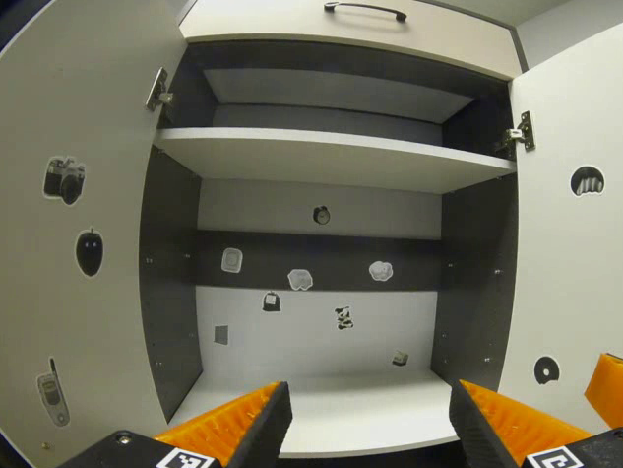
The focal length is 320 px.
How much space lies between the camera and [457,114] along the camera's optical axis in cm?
54.2

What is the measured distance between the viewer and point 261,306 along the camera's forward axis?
0.622m

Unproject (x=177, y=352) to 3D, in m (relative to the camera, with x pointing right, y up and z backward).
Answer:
(-0.230, -0.212, -0.455)

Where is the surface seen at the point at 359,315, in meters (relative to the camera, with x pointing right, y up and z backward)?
(0.097, -0.194, -0.631)

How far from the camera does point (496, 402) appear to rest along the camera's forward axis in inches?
4.00

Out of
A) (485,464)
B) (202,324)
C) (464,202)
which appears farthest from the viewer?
(202,324)

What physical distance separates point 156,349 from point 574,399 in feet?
1.686

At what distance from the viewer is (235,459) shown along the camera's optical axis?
7.7 centimetres

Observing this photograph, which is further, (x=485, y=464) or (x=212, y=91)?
(x=212, y=91)

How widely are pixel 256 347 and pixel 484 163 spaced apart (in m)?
0.576

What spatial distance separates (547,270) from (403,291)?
36.6 cm

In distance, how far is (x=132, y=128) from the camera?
27.0 cm

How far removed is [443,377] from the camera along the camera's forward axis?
560mm

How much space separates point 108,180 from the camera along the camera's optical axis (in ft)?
0.804

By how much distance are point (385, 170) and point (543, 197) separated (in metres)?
0.248

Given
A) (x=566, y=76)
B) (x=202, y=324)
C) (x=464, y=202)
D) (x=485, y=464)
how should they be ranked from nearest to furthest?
(x=485, y=464), (x=566, y=76), (x=464, y=202), (x=202, y=324)

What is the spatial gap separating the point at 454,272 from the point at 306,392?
0.394m

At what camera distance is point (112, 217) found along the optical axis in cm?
26.1

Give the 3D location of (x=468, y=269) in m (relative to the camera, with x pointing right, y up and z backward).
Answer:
(0.275, -0.070, -0.499)

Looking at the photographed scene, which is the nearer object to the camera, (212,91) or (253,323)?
(212,91)

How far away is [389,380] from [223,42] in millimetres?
741

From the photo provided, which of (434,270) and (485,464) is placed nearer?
(485,464)

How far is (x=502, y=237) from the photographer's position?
39.8cm
